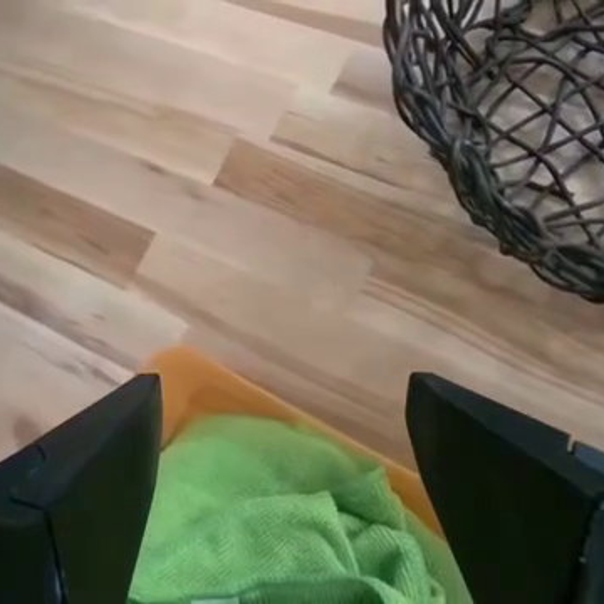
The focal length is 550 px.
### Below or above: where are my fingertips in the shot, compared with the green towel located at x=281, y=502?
above

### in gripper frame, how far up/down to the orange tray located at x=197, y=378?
93 millimetres down

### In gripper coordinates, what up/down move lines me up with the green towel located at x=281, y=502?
118 millimetres down

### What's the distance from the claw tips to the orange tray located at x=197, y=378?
~206 millimetres

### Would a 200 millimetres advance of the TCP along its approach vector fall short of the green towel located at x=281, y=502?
no

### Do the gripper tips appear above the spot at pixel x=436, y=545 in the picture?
yes

